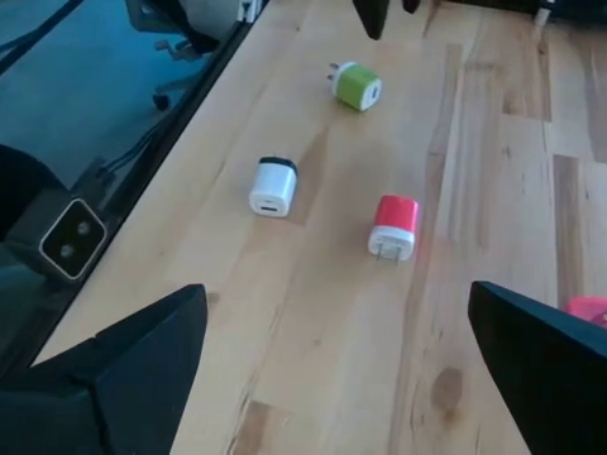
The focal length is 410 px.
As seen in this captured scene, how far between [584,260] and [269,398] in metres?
0.240

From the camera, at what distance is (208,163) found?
1.132 ft

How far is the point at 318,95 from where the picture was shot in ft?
1.283

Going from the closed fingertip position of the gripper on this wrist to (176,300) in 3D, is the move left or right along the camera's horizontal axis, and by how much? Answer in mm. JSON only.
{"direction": "left", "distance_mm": 41}

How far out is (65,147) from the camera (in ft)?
4.911

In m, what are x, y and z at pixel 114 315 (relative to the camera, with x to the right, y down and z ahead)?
(-0.126, 0.059, 0.272)

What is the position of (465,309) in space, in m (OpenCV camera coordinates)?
(0.109, 0.055, 0.272)

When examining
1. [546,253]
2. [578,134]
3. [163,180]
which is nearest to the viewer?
[546,253]

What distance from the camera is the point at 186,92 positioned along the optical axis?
0.395m

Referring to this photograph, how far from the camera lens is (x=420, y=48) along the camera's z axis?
42.9cm

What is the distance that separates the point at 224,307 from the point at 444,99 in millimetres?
279

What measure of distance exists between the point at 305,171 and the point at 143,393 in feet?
0.915

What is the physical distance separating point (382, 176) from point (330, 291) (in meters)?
0.112

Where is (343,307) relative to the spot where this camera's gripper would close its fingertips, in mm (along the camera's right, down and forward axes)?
(15, 35, 165)

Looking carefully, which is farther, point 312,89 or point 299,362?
point 312,89

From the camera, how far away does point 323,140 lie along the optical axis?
35.8 centimetres

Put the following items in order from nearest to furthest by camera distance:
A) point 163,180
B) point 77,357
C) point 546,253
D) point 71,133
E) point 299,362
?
point 77,357 → point 299,362 → point 546,253 → point 163,180 → point 71,133

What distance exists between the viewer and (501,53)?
423 millimetres

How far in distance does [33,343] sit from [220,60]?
1.010 ft

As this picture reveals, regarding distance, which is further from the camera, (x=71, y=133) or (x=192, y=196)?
(x=71, y=133)

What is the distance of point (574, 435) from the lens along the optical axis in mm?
71

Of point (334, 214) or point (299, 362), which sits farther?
point (334, 214)

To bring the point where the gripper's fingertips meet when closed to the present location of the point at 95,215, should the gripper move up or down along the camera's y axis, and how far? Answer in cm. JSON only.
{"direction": "up", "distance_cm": 2.7}

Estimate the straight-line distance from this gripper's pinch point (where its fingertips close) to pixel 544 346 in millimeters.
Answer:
47

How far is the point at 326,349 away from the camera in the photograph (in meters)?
0.258

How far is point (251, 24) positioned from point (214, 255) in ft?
0.967

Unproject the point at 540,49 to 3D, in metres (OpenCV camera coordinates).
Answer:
(0.251, -0.188, 0.426)
